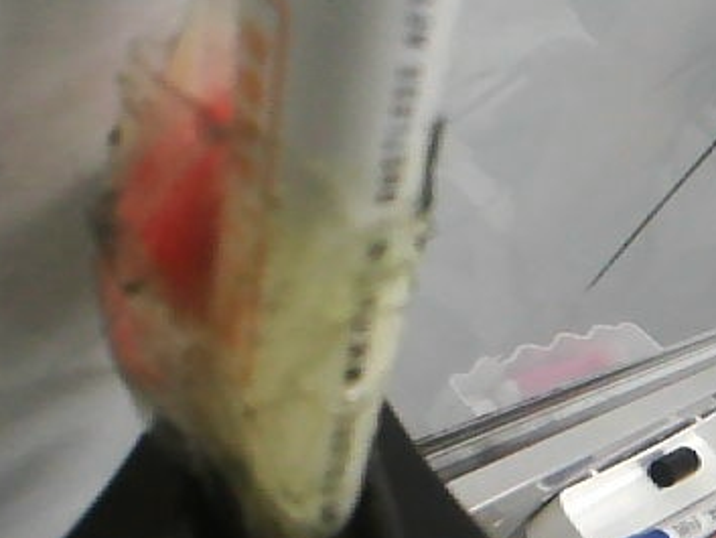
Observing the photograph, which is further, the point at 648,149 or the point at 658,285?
the point at 658,285

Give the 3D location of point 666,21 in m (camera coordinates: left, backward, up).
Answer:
(-0.043, -0.141, 0.035)

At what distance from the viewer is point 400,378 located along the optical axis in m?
0.188

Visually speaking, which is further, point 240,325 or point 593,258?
point 593,258

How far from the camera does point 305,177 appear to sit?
0.214ft

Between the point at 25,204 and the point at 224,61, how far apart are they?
0.027 m

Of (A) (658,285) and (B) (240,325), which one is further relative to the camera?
(A) (658,285)

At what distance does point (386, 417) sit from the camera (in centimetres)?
10.8

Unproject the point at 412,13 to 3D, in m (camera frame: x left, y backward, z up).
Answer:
(-0.003, -0.062, 0.016)

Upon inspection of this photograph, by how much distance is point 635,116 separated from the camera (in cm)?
16.1

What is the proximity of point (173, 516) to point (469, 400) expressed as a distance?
15.4 cm

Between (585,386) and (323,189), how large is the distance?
0.243 m

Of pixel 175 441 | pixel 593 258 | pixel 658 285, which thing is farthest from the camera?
pixel 658 285

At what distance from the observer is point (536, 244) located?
179mm

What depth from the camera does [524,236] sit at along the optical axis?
17.2 cm

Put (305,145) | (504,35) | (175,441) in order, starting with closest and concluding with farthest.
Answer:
(305,145) → (175,441) → (504,35)

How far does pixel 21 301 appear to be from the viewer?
100 millimetres

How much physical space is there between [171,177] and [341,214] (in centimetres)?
1.7

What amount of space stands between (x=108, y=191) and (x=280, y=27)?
2.9cm

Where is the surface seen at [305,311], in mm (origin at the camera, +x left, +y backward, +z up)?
(4, -70, -3)

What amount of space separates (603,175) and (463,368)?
54 millimetres

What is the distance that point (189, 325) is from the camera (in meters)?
0.077

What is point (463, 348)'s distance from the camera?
0.199 meters
